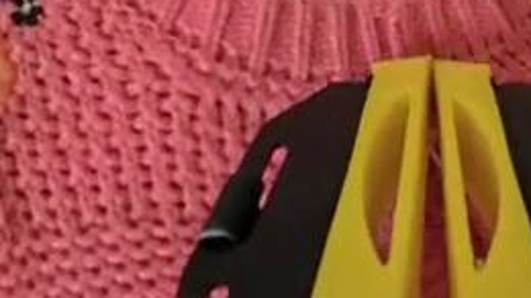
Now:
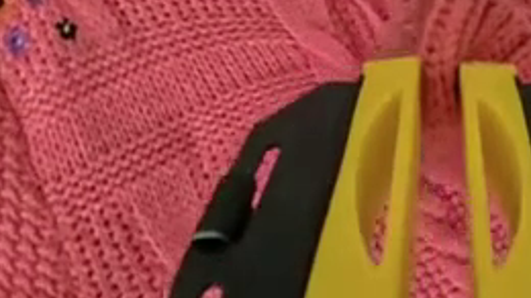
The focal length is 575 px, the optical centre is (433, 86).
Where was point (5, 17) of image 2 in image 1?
out of view
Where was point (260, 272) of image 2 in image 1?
on the gripper
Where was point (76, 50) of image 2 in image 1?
out of view
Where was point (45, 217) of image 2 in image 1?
out of view
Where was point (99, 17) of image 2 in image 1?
out of view
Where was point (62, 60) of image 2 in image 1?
out of view
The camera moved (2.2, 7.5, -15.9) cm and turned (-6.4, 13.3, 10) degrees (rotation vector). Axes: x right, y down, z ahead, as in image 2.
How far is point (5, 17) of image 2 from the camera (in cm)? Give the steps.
Same point in image 1: out of view, so can't triangulate
Depth ≈ 22.2 cm
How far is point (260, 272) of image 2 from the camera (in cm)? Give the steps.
Same point in image 1: it moves with the camera, so can't triangulate
Depth ≈ 7.7 cm
